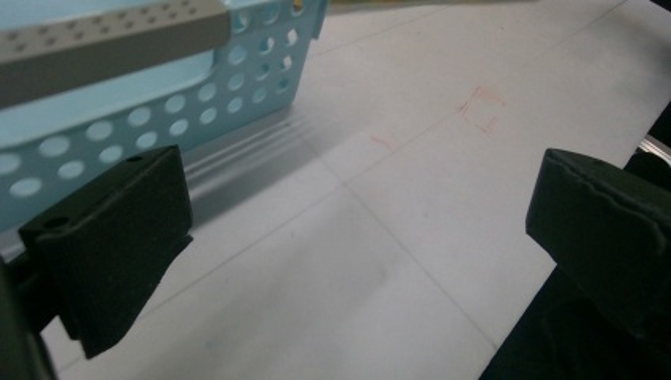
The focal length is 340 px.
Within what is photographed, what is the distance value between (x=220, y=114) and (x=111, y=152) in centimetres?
5.2

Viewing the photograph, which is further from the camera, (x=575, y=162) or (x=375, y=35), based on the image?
(x=375, y=35)

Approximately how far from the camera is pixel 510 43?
0.314m

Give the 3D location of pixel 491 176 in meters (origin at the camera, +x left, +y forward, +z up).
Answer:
(-0.100, 0.219, 0.009)

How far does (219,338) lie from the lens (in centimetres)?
13.6

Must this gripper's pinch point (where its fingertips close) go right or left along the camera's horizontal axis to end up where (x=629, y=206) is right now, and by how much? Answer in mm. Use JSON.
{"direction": "right", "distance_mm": 47}

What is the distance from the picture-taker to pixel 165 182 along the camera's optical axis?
0.075 meters

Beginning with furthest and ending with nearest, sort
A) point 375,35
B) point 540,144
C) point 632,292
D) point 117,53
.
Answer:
point 375,35, point 540,144, point 117,53, point 632,292

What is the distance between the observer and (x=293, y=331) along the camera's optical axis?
0.472 ft

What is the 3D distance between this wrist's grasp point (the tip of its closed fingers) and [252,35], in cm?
7.9

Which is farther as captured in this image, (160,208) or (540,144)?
(540,144)

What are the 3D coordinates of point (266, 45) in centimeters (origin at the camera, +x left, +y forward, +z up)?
(3.1, 15.3, 6.5)

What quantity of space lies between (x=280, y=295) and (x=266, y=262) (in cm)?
1.7

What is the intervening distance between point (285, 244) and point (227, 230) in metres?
0.028

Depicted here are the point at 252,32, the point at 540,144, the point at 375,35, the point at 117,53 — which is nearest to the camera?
the point at 117,53

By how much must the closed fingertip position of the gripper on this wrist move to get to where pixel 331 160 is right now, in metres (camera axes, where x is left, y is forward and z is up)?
(0.007, 0.090, 0.012)

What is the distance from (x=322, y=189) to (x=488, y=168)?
0.373ft

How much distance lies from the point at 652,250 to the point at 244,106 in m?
0.168

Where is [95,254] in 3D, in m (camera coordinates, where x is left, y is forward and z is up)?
(0.040, 0.057, -0.011)

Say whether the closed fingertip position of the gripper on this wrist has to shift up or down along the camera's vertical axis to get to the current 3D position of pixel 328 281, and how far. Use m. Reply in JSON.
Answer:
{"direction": "down", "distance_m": 0.047}

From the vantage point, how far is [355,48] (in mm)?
259

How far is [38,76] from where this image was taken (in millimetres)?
88

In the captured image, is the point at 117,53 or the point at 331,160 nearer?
the point at 117,53

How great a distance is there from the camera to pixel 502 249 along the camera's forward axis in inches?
7.49

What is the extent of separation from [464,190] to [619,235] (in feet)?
0.486

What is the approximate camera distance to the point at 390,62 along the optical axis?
0.850 ft

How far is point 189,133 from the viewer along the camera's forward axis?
16.7 cm
